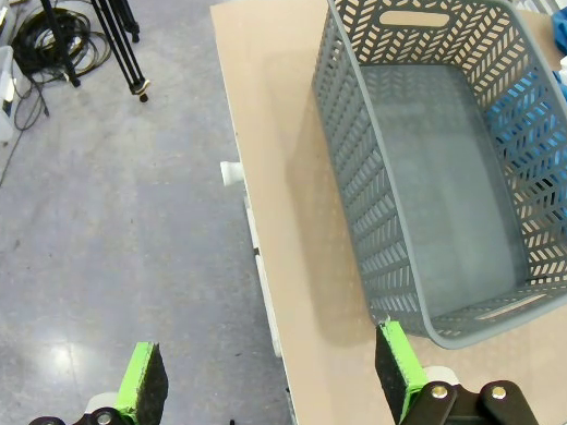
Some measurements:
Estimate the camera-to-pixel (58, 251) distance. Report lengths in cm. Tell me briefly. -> Estimated at 116.6cm.
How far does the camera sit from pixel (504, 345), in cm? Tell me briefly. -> Roughly 36.3cm.
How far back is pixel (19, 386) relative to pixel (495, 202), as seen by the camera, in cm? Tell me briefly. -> 62.4cm behind.
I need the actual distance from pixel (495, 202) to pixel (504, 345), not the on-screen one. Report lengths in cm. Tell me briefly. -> My estimate is 15.9cm.
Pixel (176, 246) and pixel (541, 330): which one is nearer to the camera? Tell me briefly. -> The nearer one is pixel (541, 330).
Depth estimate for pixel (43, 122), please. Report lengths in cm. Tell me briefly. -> It's 127.9cm away.
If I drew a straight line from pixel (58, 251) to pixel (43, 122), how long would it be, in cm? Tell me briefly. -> ~51.0cm
